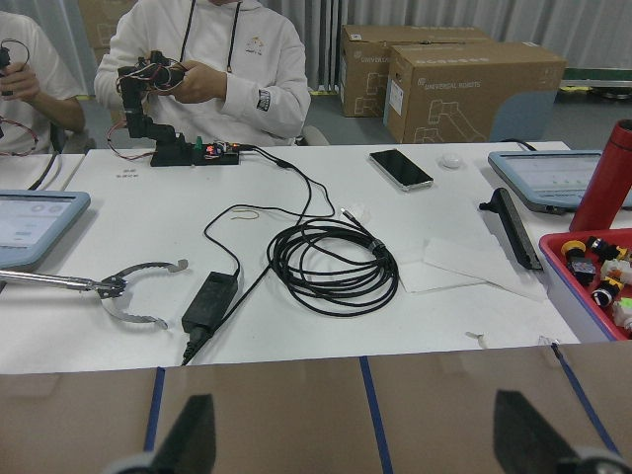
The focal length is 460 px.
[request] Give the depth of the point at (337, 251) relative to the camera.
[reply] Approximately 81.8 cm
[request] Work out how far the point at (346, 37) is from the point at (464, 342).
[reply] Approximately 264.8 cm
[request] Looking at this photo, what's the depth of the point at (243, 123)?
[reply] Approximately 129.7 cm
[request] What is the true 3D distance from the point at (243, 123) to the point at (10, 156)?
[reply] Approximately 57.1 cm
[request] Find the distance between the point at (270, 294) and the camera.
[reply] Approximately 73.5 cm
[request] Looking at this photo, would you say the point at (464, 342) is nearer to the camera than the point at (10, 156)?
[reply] Yes
